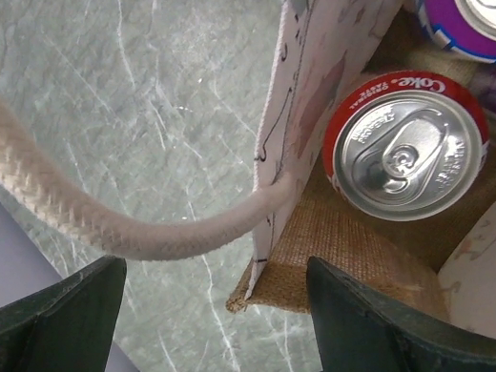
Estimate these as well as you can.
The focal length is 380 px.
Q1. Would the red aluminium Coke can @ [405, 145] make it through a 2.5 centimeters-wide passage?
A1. Nope

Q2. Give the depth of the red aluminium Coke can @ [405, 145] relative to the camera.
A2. 15 centimeters

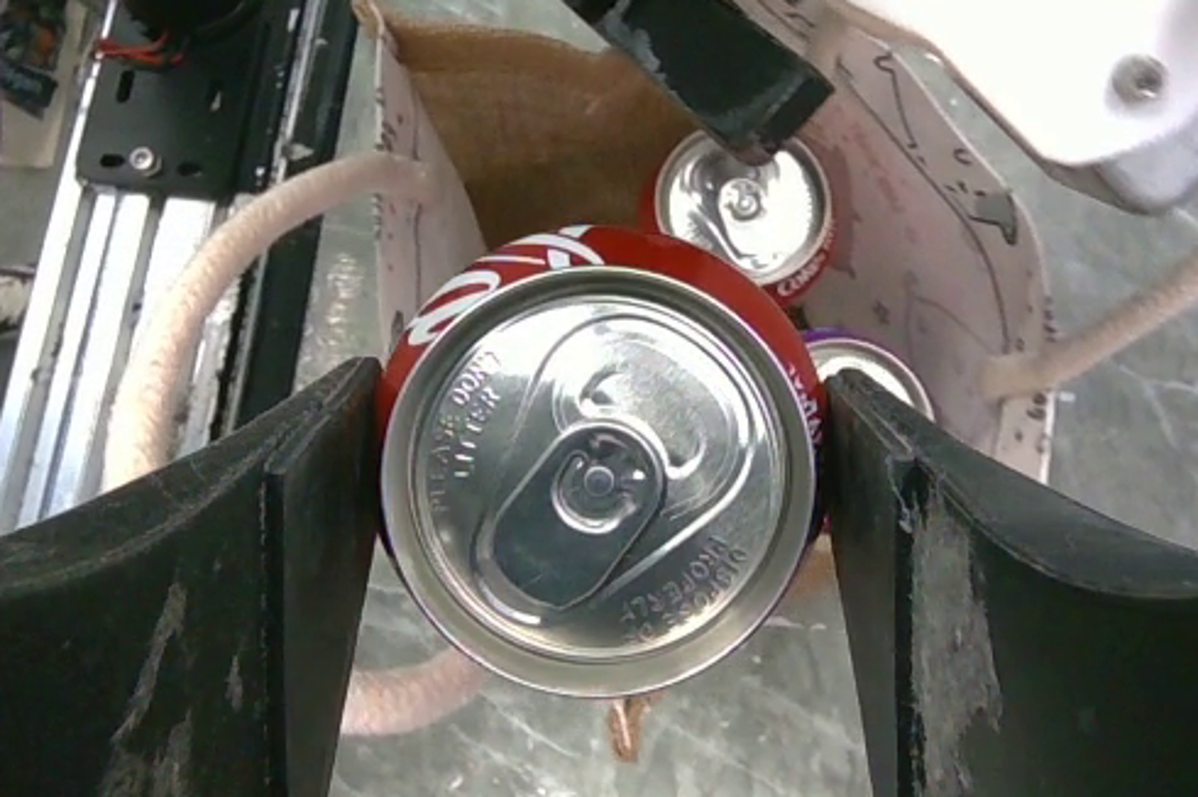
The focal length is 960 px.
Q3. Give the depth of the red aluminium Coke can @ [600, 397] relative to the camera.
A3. 12 centimeters

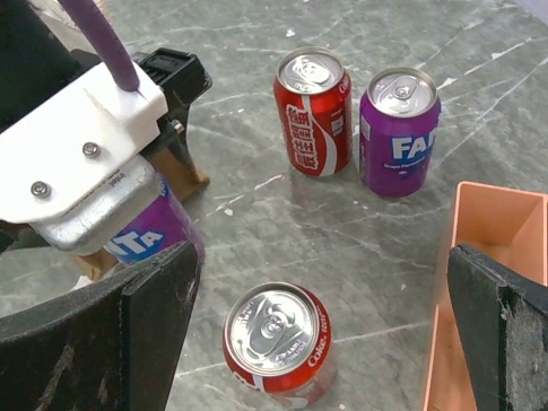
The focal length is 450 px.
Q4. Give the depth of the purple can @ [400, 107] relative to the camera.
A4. 34 centimeters

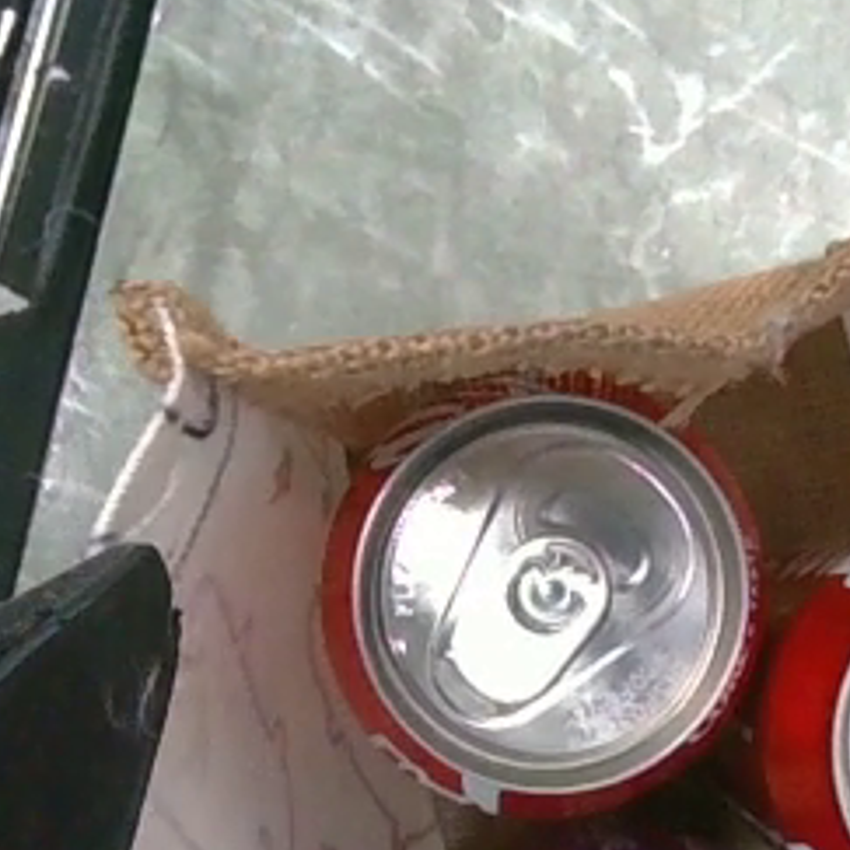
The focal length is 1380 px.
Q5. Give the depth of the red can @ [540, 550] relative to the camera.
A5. 19 centimeters

